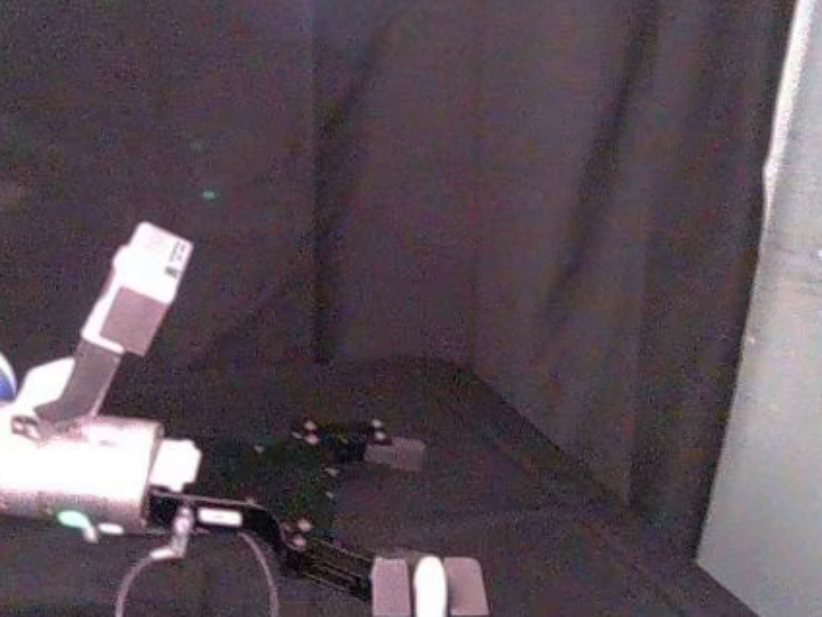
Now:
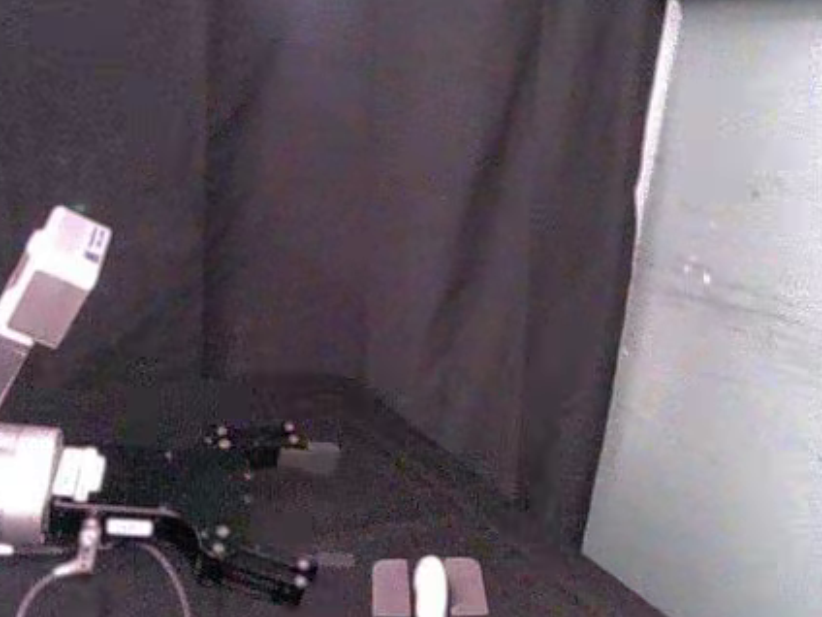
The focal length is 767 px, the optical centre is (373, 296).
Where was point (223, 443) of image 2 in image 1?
[311, 438]
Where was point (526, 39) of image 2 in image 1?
[642, 13]
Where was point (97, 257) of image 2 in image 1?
[177, 271]
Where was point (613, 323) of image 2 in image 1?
[738, 310]
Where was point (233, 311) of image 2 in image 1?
[343, 297]
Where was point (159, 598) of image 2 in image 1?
[259, 577]
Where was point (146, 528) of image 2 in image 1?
[235, 518]
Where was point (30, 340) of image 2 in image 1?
[120, 348]
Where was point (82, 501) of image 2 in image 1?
[177, 491]
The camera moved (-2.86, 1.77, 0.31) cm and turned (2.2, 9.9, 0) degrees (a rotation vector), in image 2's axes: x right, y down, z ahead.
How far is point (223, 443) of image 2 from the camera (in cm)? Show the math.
In image 1: (311, 438)
Lens distortion: small
With the camera's turn undone = (311, 438) rotated by (-2.2, -9.9, 0) degrees = (173, 473)
Parallax in x = 173 - 223 = -50 px
Pixels from centre = 173 - 373 = -200 px
Depth = (focal length * move right - pixels from centre * move ahead) / parallax = (767 * (-2.86) - (-200) * 0.31) / (-50) = (-2193.62 - (-62)) / (-50) = -2131.62 / (-50) = 42.6 cm
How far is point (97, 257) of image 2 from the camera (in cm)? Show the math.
In image 1: (177, 271)
Lens distortion: small
With the camera's turn undone = (177, 271) rotated by (-2.2, -9.9, 0) degrees = (28, 300)
Parallax in x = 28 - 97 = -69 px
Pixels from centre = 28 - 373 = -345 px
Depth = (focal length * move right - pixels from centre * move ahead) / parallax = (767 * (-2.86) - (-345) * 0.31) / (-69) = (-2193.62 - (-106.95)) / (-69) = -2086.67 / (-69) = 30.2 cm
